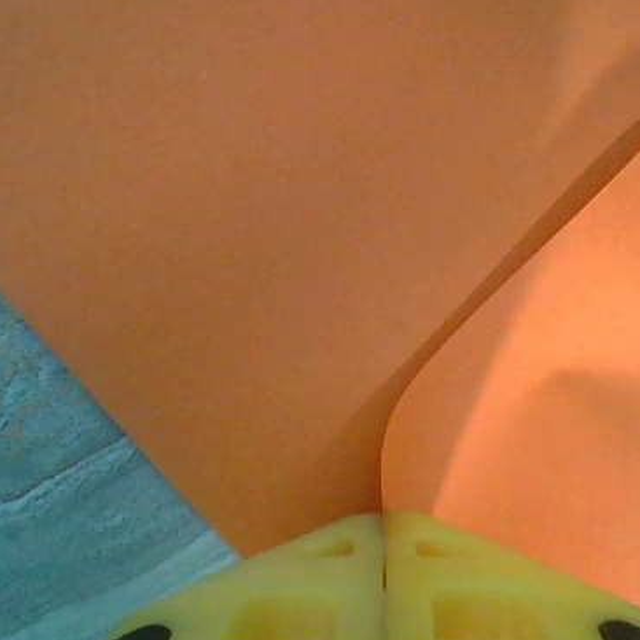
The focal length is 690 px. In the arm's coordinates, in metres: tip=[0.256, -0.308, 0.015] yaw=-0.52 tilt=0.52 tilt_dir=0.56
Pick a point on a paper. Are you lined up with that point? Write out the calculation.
Paper: at (238, 137)
Where the gripper would land: (376, 550)
Gap right in the image ~ -0.019 m
Gap up in the image ~ 0.055 m
Image right, in the arm's axes = (cos(yaw), sin(yaw)) = (cos(-0.52), sin(-0.52)) = (0.868, -0.497)
Image up, in the arm's axes = (-sin(yaw), cos(yaw)) = (0.497, 0.868)
Move = gap right * image right + gap up * image up = -0.019 * (0.868, -0.497) + 0.055 * (0.497, 0.868) = (0.011, 0.057) m
Goal = tip + move = (0.256, -0.308) + (0.011, 0.057) = (0.267, -0.251) m
Distance to move = sqrt(0.011**2 + 0.057**2) = 0.058 m
Lined up (within 0.02 m)? 0.058 >= 0.02, so no
